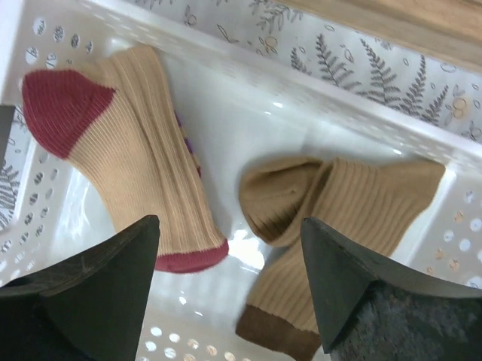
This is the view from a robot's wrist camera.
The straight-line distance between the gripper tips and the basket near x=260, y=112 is 10.9 cm.
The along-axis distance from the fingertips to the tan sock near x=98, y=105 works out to 6.8 cm.
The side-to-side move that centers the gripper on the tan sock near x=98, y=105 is 7.4 cm to the left.
